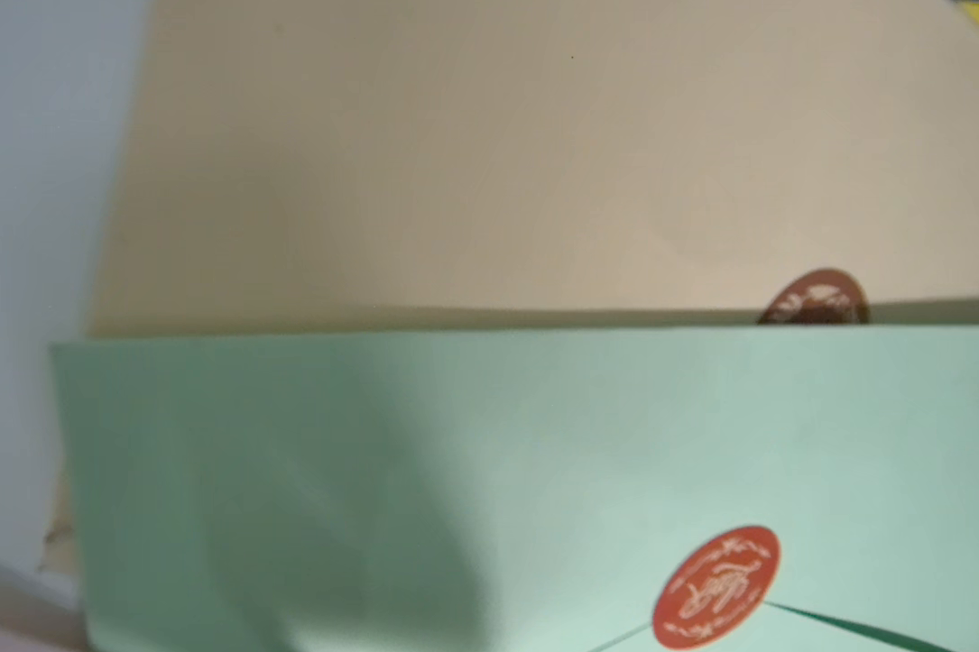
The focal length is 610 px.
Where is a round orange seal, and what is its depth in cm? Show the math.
Location: (720, 582)
Edges: (659, 641), (775, 534)
Size in pixels = sqrt((775 - 659)^2 + (641 - 534)^2) = 158 px
True size: about 3.1 cm
Depth = focal length * true size / size in pixels = 610 * 3.1 / 158 = 12.0 cm
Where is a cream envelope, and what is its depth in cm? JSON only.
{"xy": [540, 71], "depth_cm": 8.1}
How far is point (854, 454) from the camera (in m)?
0.122
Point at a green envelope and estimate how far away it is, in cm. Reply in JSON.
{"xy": [413, 522], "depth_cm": 10.0}
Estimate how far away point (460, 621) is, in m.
0.110
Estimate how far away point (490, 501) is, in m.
0.101
